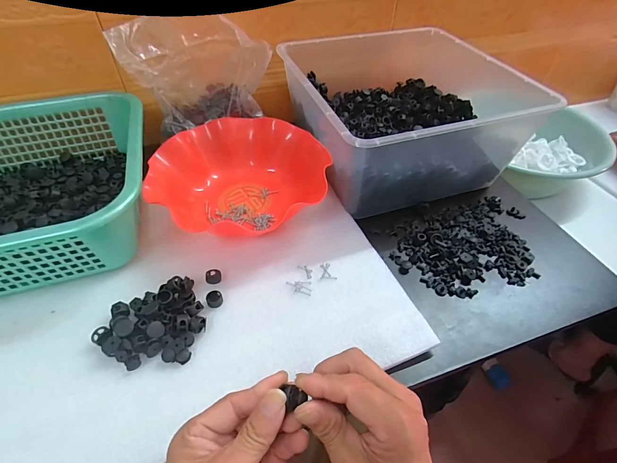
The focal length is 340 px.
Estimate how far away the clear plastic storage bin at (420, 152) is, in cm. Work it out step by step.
Edges: (292, 105), (565, 105)
Physical span ≈ 42.5 cm
Span in the image = 565 - 292 = 273 px
Depth = focal length × physical span / span in the image = 340 × 42.5 / 273 = 52.9 cm
